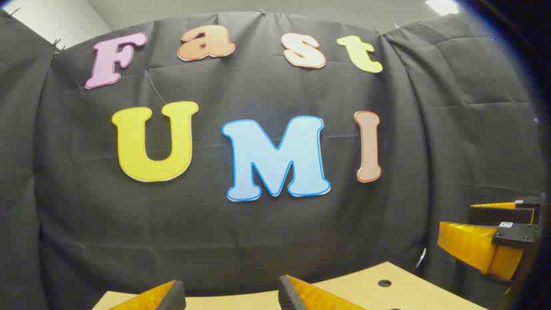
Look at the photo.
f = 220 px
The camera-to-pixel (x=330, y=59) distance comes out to 836 mm.
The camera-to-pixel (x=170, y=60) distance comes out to 685 mm.
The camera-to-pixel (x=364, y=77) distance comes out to 846 mm.
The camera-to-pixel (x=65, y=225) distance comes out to 475 mm.
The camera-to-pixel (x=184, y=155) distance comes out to 645 mm.
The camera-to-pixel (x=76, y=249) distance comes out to 472 mm.
